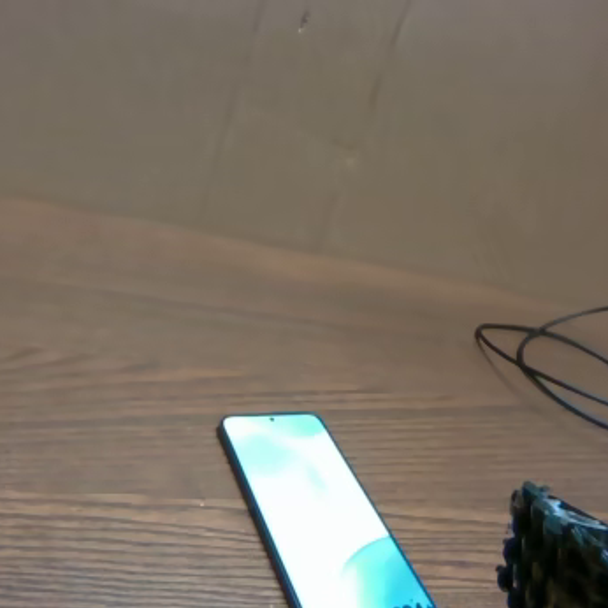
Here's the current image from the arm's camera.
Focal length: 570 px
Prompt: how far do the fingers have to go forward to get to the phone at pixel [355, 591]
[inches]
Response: 4.9 inches

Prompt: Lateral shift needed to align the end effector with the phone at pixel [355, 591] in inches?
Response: right by 2.2 inches

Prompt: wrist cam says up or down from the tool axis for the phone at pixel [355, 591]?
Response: down

